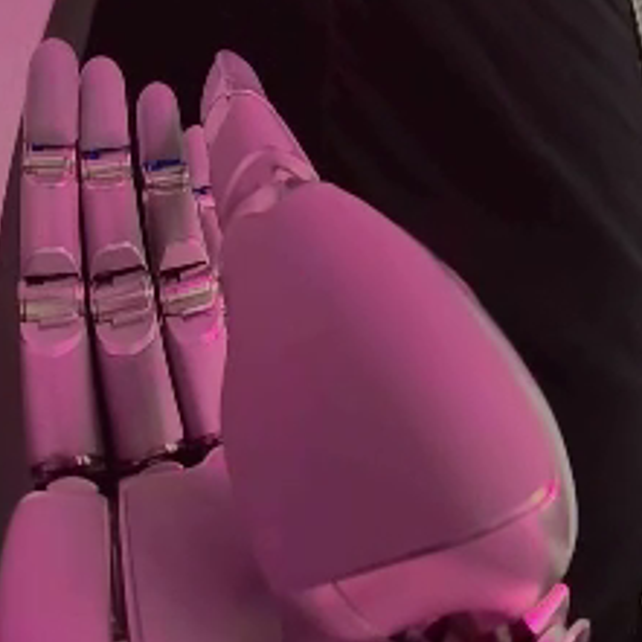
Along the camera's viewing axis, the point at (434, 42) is 714 mm out.
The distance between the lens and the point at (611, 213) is 947 mm.
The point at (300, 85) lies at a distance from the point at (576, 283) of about 794 mm.
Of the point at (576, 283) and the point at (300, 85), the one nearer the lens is the point at (300, 85).
